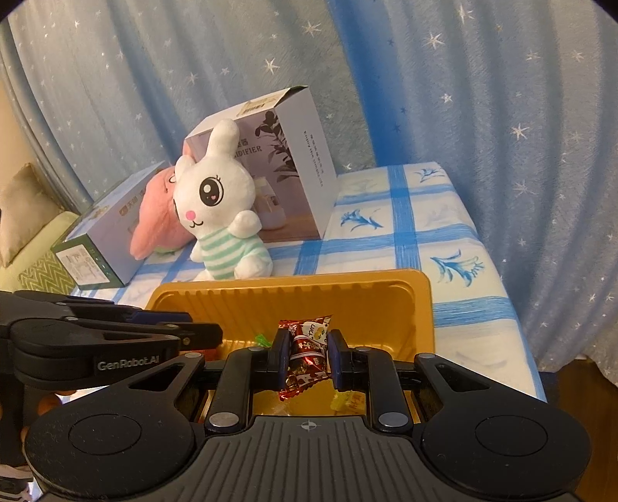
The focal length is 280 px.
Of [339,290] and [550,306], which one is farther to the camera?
[550,306]

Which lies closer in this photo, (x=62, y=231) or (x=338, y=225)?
(x=338, y=225)

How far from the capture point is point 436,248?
306mm

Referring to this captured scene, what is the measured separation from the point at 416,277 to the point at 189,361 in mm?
163

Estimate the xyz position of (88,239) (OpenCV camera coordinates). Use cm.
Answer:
(-37.2, -4.7, 38.7)

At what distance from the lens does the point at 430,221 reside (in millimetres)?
343

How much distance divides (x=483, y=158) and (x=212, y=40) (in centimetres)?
57.5

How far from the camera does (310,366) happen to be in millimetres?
127

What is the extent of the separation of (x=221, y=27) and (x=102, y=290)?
0.55 metres

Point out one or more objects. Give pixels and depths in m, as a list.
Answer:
- red candy (307, 347): 0.132 m

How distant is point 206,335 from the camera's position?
175 millimetres

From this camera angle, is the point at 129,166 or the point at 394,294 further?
the point at 129,166

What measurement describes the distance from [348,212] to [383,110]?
0.697ft

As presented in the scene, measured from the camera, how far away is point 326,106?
43.6cm

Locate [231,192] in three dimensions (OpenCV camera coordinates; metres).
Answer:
(-0.077, -0.077, 0.283)

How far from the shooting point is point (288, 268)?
358mm

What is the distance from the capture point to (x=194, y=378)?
0.08 metres

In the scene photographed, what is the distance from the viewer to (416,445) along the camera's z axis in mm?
49
